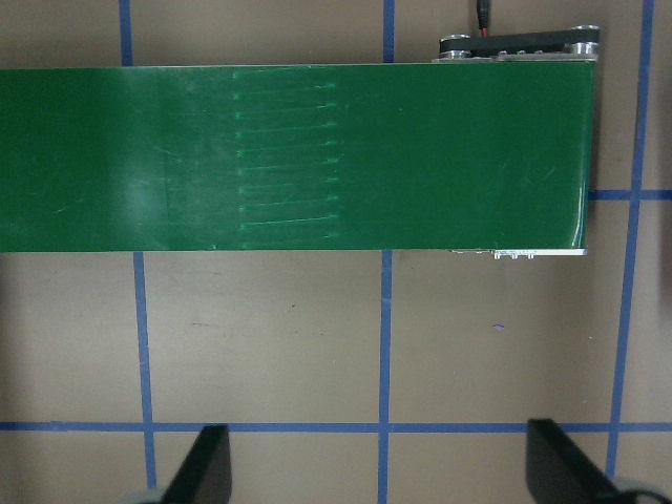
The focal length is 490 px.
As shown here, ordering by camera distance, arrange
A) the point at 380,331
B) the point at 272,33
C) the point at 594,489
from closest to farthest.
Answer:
the point at 594,489, the point at 272,33, the point at 380,331

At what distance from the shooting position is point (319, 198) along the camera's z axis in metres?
0.40

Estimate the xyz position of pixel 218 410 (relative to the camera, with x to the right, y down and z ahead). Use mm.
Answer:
(-125, 164, 502)

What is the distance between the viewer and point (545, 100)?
0.39 metres

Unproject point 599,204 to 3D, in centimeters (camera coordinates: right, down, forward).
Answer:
(25.1, -4.6, 47.0)

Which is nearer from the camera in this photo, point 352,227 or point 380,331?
point 352,227

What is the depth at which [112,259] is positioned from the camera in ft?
1.57

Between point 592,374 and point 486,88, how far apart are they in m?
0.31

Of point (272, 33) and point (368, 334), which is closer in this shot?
point (272, 33)

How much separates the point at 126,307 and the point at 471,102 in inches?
14.82

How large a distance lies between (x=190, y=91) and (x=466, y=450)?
1.437 ft

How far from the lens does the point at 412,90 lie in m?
0.39

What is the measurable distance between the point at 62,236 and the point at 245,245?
15.2 centimetres

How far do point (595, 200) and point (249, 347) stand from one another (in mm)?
370

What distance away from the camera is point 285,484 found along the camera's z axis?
51.6 cm

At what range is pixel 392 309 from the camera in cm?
48.5

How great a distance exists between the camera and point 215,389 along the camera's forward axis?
499 millimetres

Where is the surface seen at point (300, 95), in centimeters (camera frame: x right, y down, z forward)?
(-3.1, -12.5, 38.7)

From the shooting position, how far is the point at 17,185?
39.8 centimetres

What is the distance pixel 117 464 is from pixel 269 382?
18.8 cm

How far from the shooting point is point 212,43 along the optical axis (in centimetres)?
44.6

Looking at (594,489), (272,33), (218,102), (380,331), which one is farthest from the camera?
(380,331)
